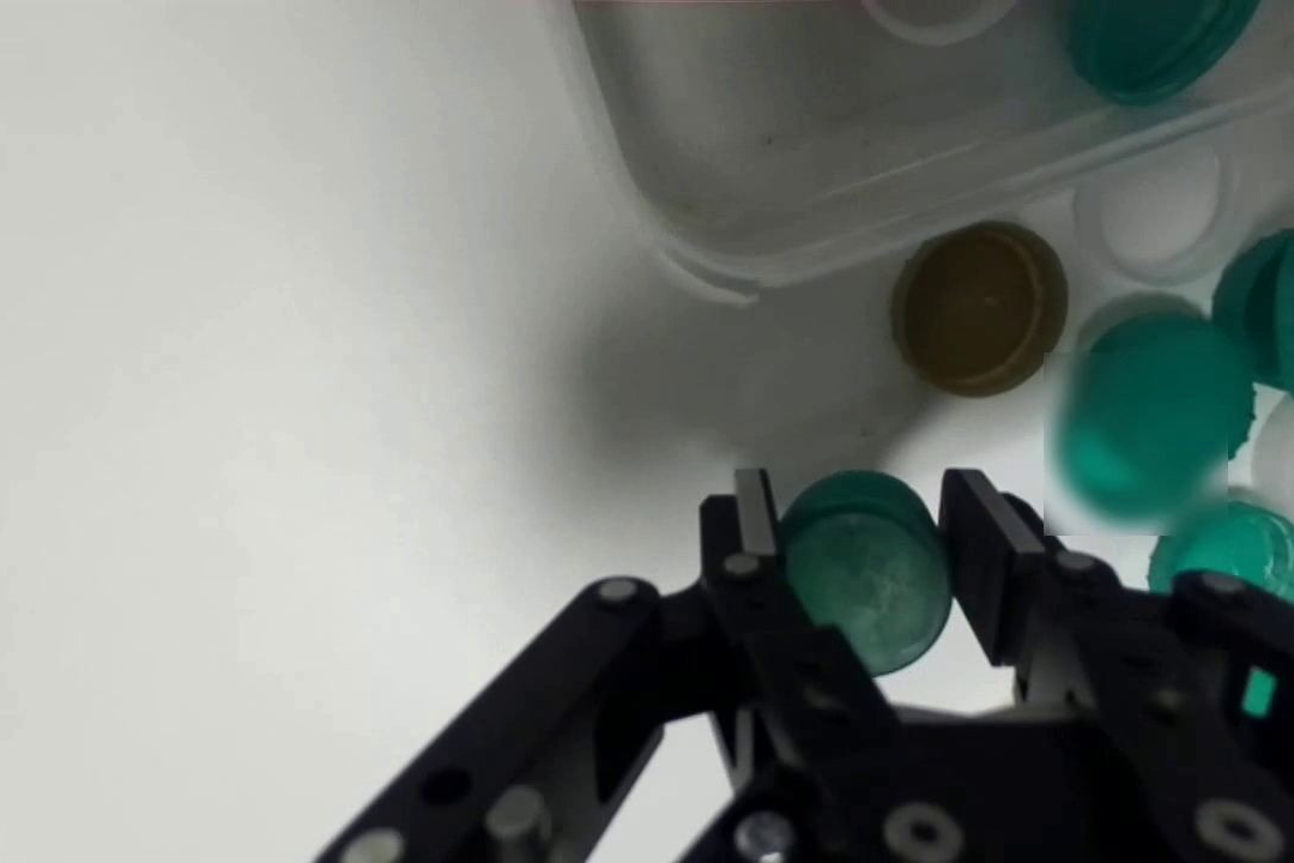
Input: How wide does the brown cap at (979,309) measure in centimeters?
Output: 4.3 cm.
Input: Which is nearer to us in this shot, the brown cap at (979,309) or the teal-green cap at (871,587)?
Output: The teal-green cap.
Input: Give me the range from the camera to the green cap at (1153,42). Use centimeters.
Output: 17.5 cm.
